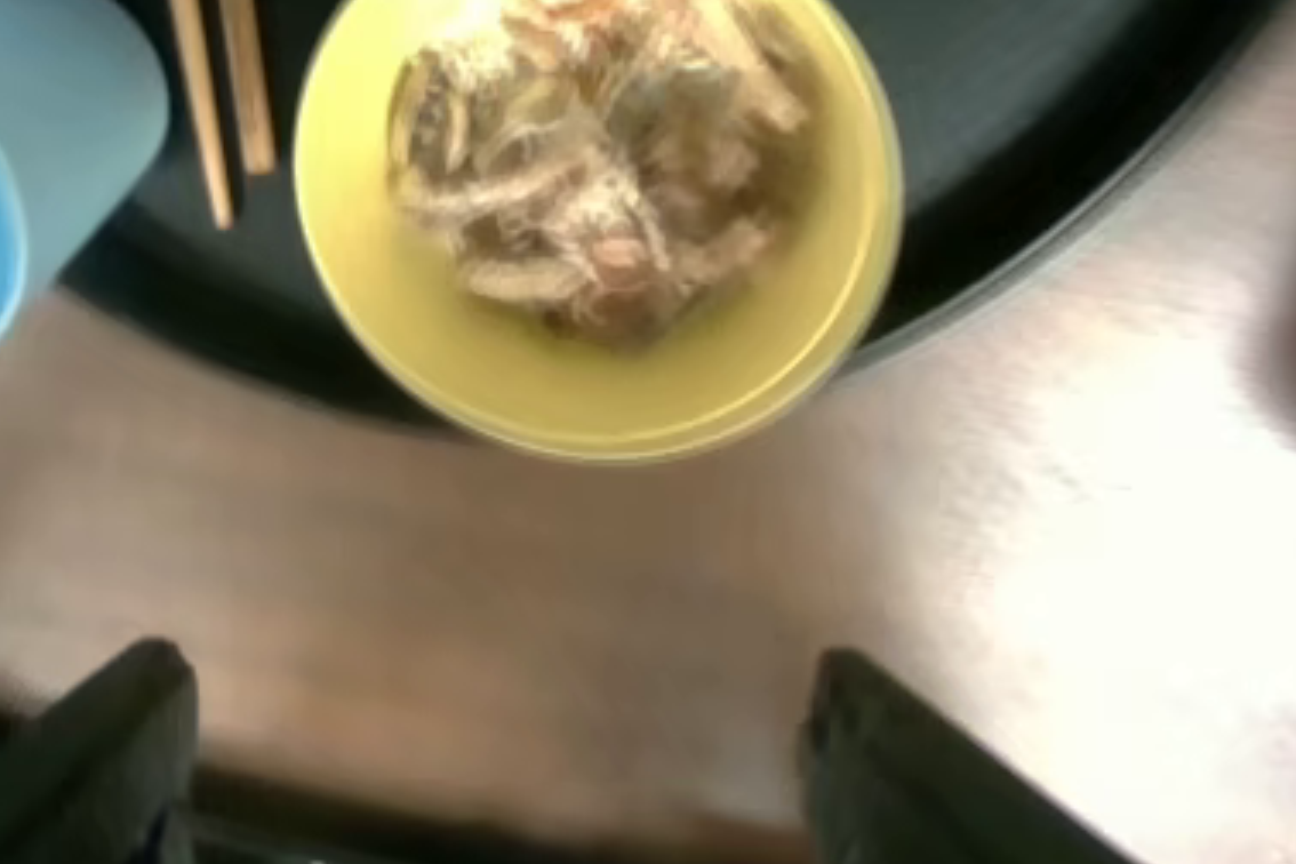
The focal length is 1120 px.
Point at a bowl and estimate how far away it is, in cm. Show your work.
Pixel: (550, 396)
Edge pixels: (296, 176), (900, 176)
Apparent span = 900 - 296 = 604 px
Real span ≈ 12.2 cm
Depth = focal length · real span / apparent span = 1120 · 12.2 / 604 = 22.6 cm
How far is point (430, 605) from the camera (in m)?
0.35
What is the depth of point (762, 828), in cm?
36.4
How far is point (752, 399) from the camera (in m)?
0.23
